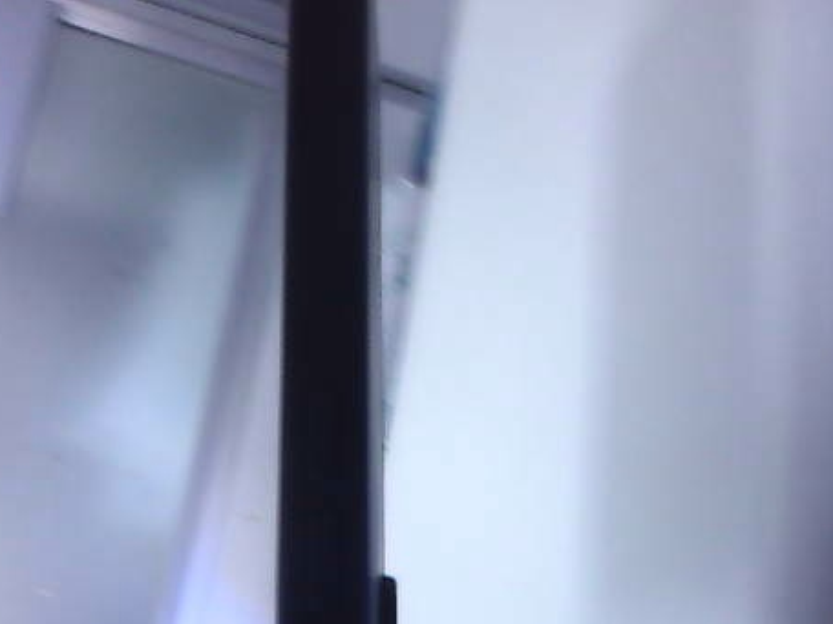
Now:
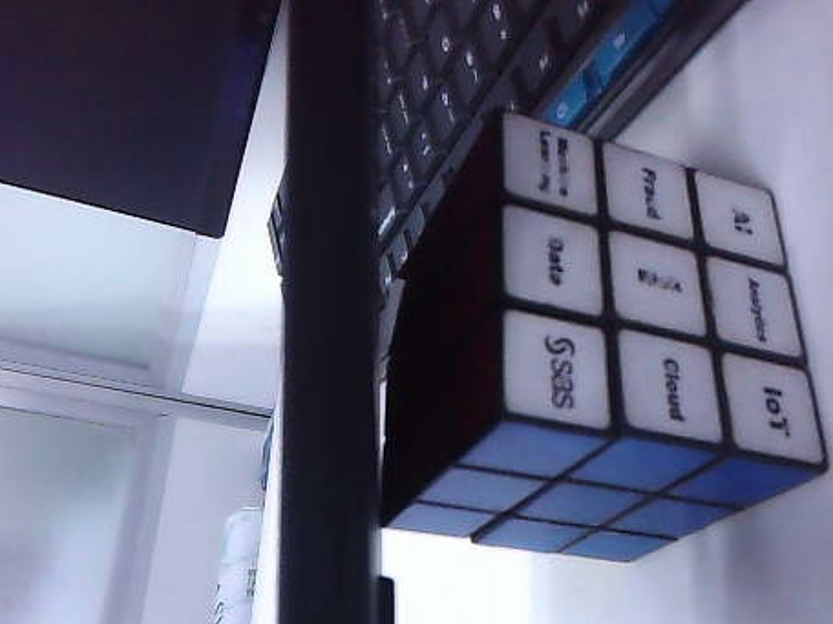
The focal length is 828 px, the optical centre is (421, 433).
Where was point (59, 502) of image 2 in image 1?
[180, 169]
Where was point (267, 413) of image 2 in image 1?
[428, 90]
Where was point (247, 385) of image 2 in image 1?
[410, 38]
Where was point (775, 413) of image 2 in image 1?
out of view
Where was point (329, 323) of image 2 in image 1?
moved
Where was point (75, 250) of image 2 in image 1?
out of view
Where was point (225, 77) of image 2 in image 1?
out of view
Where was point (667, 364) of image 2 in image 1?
out of view
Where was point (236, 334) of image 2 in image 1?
out of view
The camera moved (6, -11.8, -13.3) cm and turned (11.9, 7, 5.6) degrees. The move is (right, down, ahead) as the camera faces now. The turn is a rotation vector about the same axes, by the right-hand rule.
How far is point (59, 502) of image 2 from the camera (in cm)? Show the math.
Same point in image 1: (180, 169)
Lens distortion: small
Corrected for the turn = (180, 169) rotated by (-11.9, -7, -5.6) degrees = (61, 371)
Shift in y = 371 - 502 = -131 px
Pixels from centre = 371 - 433 = -62 px
Depth = (focal length × move down - pixels from centre × move ahead) / shift = (828 × (-11.8) - (-62) × (-13.3)) / (-131) = (-9770.4 - 824.6) / (-131) = -10595 / (-131) = 80.9 cm
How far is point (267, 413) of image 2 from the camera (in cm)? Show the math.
Same point in image 1: (428, 90)
Lens distortion: small
Corrected for the turn = (428, 90) rotated by (-11.9, -7, -5.6) degrees = (305, 282)
Shift in y = 282 - 413 = -131 px
Pixels from centre = 282 - 433 = -151 px
Depth = (focal length × move down - pixels from centre × move ahead) / shift = (828 × (-11.8) - (-151) × (-13.3)) / (-131) = (-9770.4 - 2008.3) / (-131) = -11778.7 / (-131) = 89.9 cm
